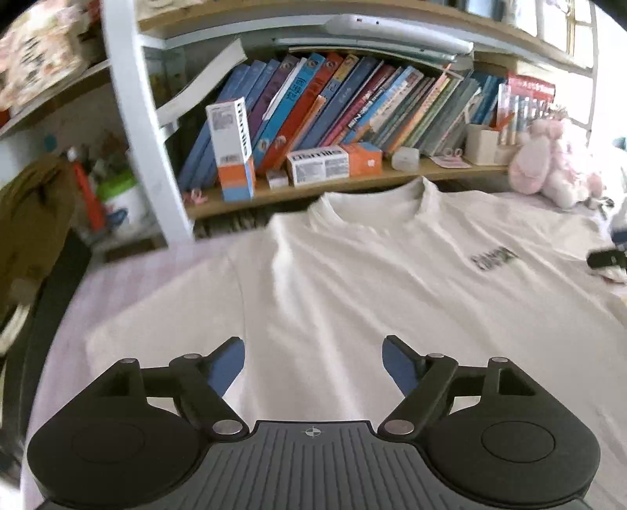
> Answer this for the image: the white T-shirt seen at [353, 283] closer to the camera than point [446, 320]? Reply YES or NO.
NO
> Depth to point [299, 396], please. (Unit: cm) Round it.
around 21 centimetres
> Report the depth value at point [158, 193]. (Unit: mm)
around 351 millimetres
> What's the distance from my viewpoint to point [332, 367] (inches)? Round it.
around 9 inches
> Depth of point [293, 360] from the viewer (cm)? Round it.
around 24 centimetres
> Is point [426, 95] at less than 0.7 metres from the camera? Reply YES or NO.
YES
